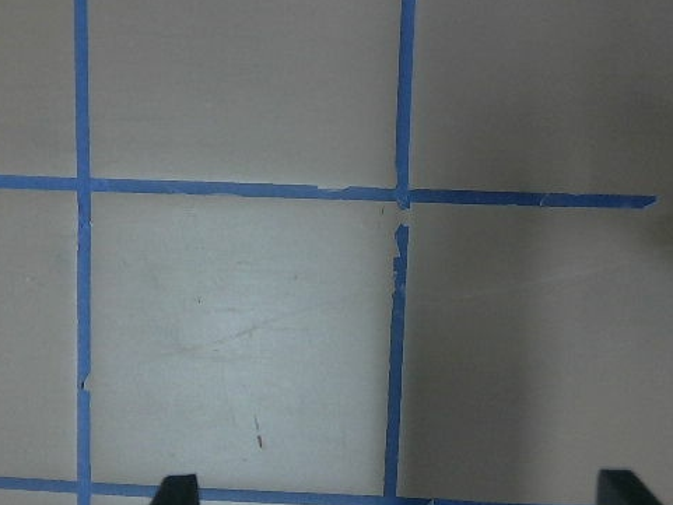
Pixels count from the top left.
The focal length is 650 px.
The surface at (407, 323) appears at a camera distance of 48.9 cm.
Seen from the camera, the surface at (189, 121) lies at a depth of 48.1 cm.
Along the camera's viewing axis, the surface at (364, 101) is 47.4 cm out.
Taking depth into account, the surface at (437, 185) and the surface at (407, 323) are 10.6 cm apart.
